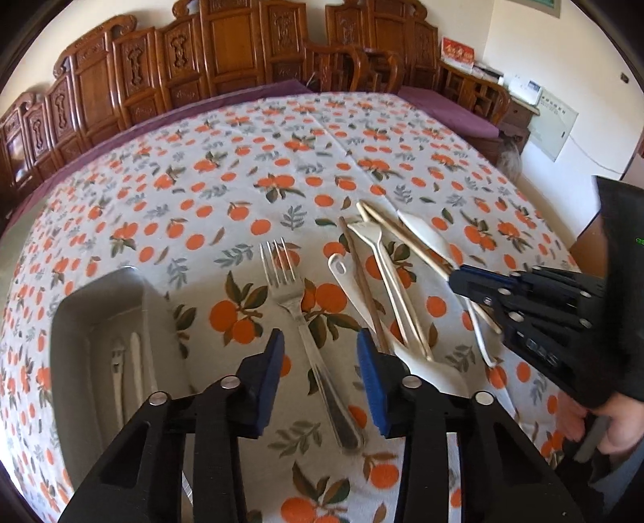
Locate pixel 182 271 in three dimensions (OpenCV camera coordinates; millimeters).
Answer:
(-133, -2, 210)

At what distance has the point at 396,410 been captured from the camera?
71 mm

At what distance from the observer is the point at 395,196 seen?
0.277m

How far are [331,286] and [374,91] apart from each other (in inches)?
33.57

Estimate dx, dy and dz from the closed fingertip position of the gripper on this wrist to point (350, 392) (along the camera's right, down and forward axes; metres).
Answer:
(0.021, 0.050, 0.031)

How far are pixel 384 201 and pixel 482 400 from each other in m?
0.244

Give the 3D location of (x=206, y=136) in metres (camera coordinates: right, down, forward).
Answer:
(-0.209, -0.248, 0.363)

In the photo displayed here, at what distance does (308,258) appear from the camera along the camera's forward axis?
0.731 feet

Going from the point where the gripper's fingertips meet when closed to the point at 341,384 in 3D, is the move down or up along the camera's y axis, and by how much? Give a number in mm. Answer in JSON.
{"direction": "down", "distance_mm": 45}

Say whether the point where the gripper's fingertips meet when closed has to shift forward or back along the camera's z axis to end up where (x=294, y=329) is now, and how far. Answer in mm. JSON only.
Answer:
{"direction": "forward", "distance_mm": 56}

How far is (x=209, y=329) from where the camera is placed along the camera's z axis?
181 mm

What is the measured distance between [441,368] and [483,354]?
6.3 centimetres

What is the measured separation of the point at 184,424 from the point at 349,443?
0.399 ft

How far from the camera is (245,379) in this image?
8.3 centimetres

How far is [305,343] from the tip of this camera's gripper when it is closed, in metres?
0.054

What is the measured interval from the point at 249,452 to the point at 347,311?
133mm

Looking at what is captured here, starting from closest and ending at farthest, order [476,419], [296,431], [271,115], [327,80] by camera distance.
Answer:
[476,419], [296,431], [271,115], [327,80]

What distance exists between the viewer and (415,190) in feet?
0.949

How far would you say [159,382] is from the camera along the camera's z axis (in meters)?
0.110

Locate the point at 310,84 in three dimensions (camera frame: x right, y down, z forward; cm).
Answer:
(-5.0, -82.0, 84.0)

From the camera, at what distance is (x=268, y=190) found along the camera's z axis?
0.273 m

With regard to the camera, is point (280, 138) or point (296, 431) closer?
point (296, 431)

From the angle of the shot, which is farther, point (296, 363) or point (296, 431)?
point (296, 363)

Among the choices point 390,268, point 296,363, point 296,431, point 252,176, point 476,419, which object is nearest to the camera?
point 476,419

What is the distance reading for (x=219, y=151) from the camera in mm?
329

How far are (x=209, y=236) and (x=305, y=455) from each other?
0.707 ft

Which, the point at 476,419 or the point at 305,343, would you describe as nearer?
the point at 476,419
